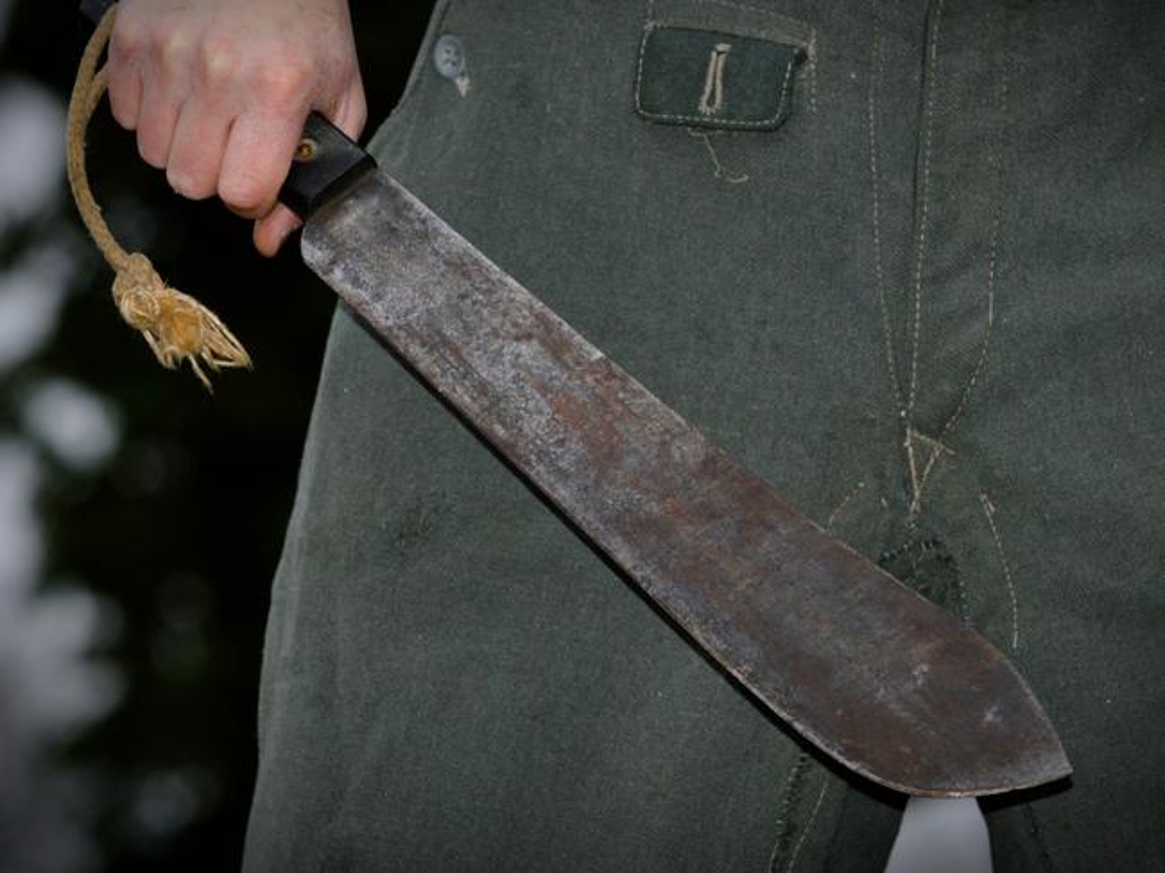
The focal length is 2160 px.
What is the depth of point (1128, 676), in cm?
83.6
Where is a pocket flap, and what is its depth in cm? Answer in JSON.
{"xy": [714, 77], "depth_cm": 86.5}
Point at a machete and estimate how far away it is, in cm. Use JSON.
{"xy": [673, 502], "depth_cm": 78.4}
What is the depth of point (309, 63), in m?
0.825
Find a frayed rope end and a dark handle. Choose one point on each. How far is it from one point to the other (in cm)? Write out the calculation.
Frayed rope end: at (174, 321), depth ≈ 85.8 cm
Dark handle: at (323, 167), depth ≈ 83.6 cm
Offset in the image plane ≈ 8.5 cm
Depth offset = 85.8 - 83.6 = 2.2 cm
Distance = sqrt(offset in the image plane^2 + depth offset^2) = sqrt(8.5^2 + 2.2^2) = 8.8 cm
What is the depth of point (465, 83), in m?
0.900
